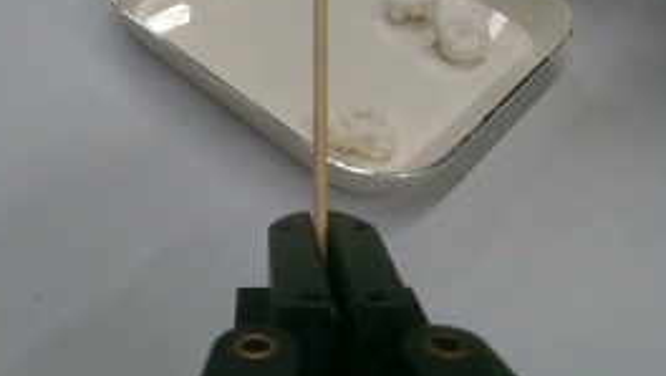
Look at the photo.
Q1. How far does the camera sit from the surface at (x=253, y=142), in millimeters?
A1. 192

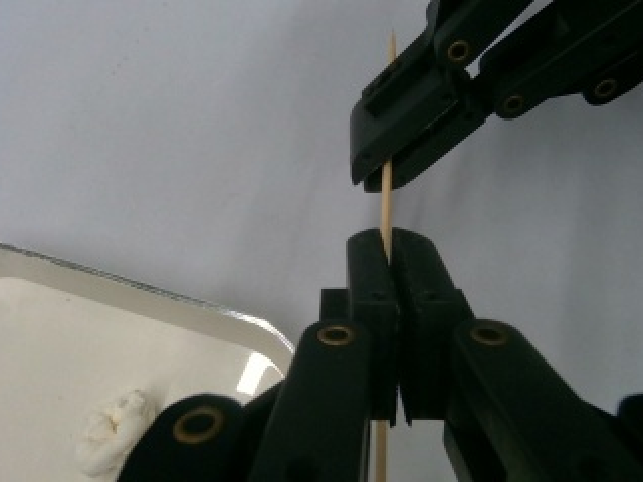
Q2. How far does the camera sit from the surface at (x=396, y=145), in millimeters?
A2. 123

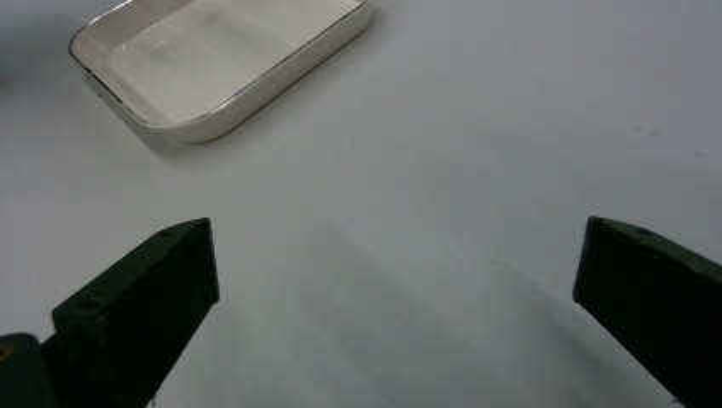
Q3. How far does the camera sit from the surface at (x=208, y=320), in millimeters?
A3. 126

